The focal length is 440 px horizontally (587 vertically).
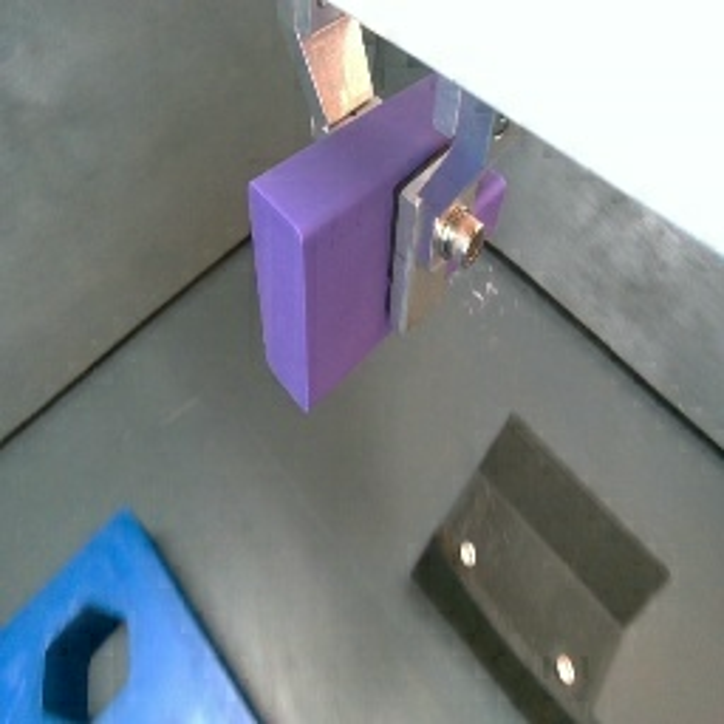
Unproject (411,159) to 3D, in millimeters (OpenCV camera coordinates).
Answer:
(16, -44, 125)

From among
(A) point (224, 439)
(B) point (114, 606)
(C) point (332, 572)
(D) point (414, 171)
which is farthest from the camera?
(A) point (224, 439)

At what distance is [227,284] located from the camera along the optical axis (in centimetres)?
38.5

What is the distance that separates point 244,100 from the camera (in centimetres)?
38.3

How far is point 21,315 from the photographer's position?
12.14 inches

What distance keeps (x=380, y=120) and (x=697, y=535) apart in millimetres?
342

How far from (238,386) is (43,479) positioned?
5.57 inches

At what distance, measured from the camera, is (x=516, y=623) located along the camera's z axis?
0.283 m

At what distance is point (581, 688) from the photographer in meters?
0.270

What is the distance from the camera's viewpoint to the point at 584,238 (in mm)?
378

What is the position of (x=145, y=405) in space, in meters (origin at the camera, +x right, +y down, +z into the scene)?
(-0.158, 0.023, 0.334)

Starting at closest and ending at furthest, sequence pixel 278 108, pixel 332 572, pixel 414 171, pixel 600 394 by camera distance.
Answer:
pixel 414 171 → pixel 332 572 → pixel 600 394 → pixel 278 108

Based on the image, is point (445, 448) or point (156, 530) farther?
point (445, 448)

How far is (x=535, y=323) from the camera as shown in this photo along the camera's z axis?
0.390 metres

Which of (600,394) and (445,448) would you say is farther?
(600,394)

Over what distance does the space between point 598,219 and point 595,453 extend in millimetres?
149

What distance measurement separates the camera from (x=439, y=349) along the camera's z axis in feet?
1.222

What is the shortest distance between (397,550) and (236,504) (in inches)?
4.51

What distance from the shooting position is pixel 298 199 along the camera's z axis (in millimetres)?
112

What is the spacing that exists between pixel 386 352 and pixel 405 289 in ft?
0.759

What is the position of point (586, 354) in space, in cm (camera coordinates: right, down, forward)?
(20.1, -0.6, 38.0)

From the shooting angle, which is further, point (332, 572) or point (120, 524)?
point (332, 572)
